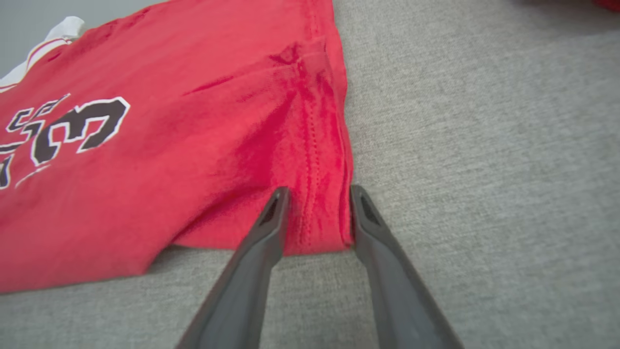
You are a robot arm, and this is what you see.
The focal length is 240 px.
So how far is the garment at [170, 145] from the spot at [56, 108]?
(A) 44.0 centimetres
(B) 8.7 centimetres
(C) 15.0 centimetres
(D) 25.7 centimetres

C

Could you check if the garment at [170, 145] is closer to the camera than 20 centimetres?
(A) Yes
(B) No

A

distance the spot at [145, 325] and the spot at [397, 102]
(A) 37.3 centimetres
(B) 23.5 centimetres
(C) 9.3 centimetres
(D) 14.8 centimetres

D

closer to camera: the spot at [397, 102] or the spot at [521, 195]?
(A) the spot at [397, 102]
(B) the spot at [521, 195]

B

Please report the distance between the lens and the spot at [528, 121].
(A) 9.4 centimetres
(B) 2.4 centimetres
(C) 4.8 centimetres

A

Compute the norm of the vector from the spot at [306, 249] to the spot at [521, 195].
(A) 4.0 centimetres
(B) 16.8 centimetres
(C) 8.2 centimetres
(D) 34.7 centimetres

C

